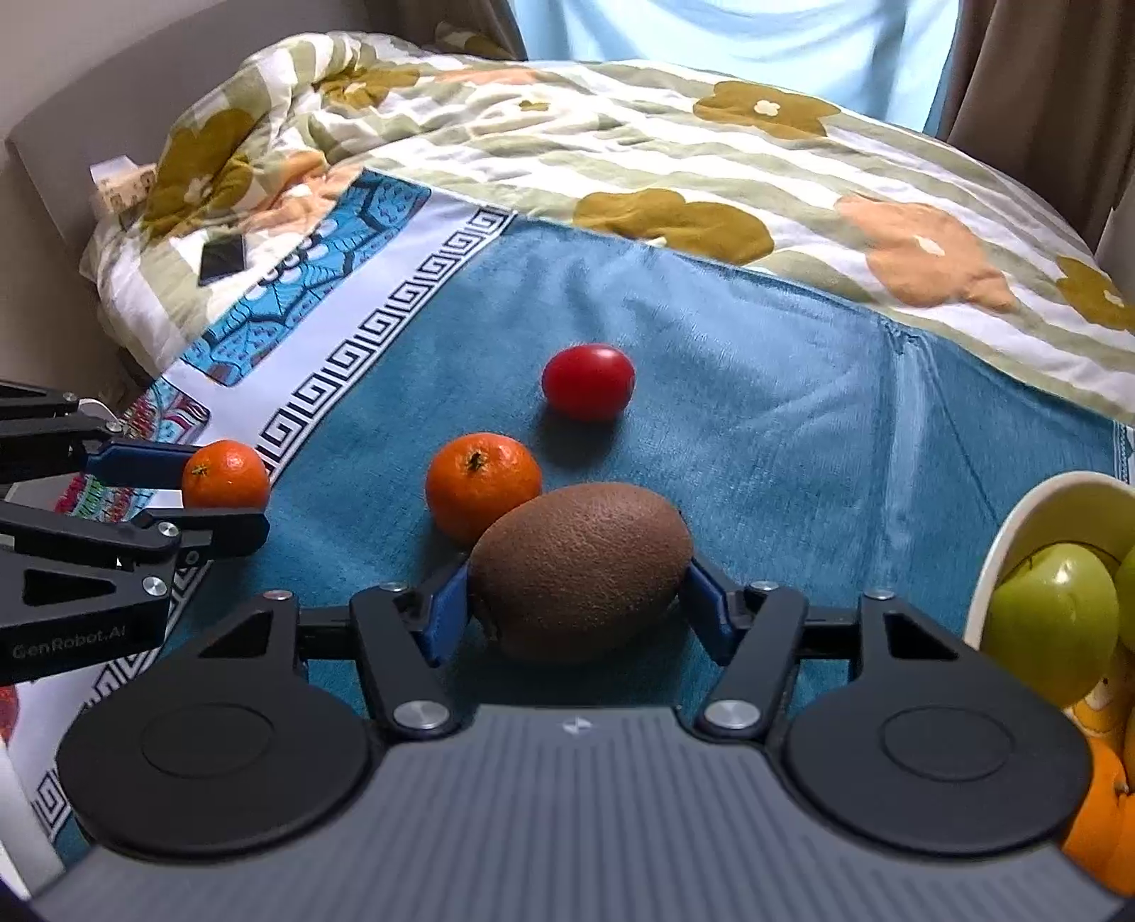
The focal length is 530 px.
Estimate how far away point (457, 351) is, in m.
0.235
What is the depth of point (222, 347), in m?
0.247
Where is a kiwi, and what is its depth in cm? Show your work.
Position in the image: (585, 564)
Endpoints: (481, 622), (681, 518)
Size in pixels = sqrt((681 - 481)**2 + (622 - 518)**2) = 225 px
Actual size ~ 5.8 cm
Depth = focal length * actual size / size in pixels = 530 * 5.8 / 225 = 13.7 cm
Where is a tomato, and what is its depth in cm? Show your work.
Position in the image: (589, 382)
Endpoints: (542, 382), (634, 382)
Size in pixels = 634 - 542 = 92 px
Actual size ~ 3.5 cm
Depth = focal length * actual size / size in pixels = 530 * 3.5 / 92 = 20.2 cm
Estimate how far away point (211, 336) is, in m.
0.253
